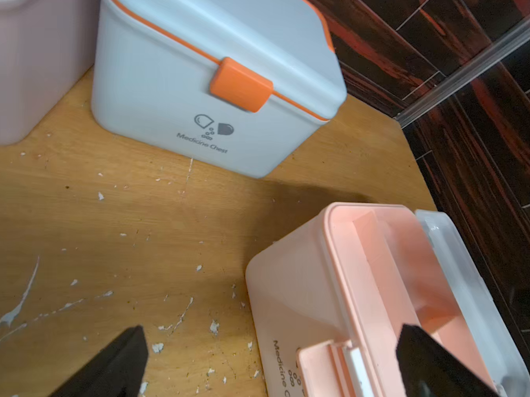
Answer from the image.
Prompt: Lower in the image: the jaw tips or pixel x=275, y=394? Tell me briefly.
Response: Pixel x=275, y=394 is lower in the image.

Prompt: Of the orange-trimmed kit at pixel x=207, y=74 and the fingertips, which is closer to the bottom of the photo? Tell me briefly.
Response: The fingertips are closer to the bottom edge than the orange-trimmed kit at pixel x=207, y=74.

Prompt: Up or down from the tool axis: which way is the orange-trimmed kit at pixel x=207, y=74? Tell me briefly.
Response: Go up.

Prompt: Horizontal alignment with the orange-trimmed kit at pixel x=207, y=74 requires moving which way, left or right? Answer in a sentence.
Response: From the hand's current position, the orange-trimmed kit at pixel x=207, y=74 is to the left.

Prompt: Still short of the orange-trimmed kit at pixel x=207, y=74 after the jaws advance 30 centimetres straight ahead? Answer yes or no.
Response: no

